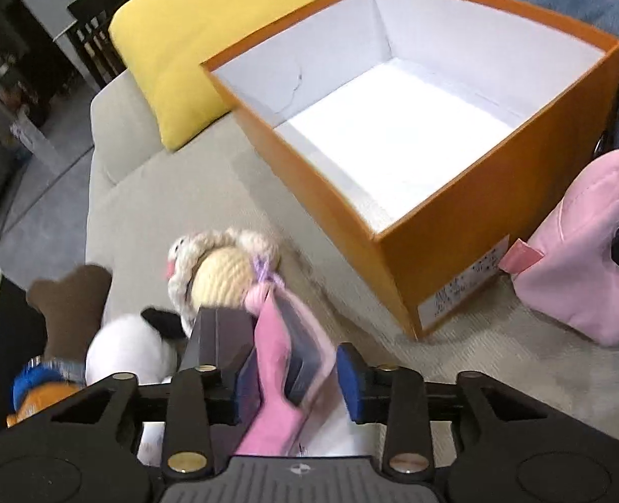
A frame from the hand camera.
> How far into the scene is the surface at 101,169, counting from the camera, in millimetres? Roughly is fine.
660 mm
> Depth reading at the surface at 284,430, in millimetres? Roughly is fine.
167 mm
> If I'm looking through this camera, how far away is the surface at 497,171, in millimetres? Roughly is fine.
149 mm
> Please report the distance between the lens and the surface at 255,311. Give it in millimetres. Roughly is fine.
224 mm
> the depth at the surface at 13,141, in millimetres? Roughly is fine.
2834 mm
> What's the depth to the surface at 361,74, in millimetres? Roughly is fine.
407 mm
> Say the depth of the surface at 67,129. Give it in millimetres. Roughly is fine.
2647 mm
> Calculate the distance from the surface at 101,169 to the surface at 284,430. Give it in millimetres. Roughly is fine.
685 mm
